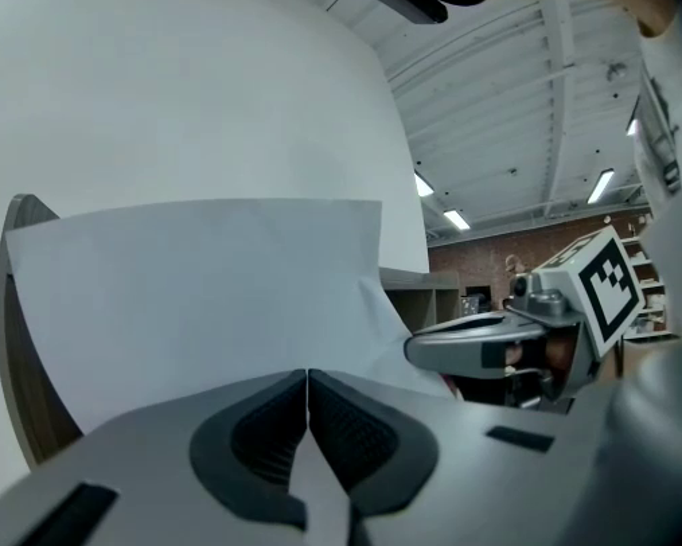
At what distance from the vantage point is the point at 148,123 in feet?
0.599

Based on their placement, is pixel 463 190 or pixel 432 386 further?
pixel 463 190

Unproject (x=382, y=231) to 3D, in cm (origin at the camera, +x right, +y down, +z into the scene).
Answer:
(12.1, -11.7, 57.9)

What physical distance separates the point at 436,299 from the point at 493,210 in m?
4.359

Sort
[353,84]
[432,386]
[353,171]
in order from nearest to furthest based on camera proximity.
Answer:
[432,386] < [353,171] < [353,84]

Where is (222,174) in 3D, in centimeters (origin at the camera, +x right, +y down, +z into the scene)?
(-18.7, -16.3, 27.3)

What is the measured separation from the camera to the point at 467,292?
14.417 feet

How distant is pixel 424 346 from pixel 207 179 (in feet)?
1.156

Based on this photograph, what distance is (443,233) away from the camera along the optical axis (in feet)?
15.720

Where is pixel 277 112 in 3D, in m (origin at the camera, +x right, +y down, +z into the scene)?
(-0.127, -0.356, 0.361)

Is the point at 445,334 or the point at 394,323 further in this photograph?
the point at 394,323

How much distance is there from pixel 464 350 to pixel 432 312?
0.344m

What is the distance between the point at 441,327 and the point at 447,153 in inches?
111.81

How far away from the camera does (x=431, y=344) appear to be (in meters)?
0.148

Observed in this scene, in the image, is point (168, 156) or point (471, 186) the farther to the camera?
point (471, 186)

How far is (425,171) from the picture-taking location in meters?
2.625

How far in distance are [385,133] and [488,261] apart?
480.0 cm

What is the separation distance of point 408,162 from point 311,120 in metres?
0.550

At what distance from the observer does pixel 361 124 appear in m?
0.598

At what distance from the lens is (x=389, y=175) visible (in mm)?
669

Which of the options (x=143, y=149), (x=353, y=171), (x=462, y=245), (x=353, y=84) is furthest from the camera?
(x=462, y=245)

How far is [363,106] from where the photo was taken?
25.12 inches

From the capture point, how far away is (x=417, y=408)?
0.065 m
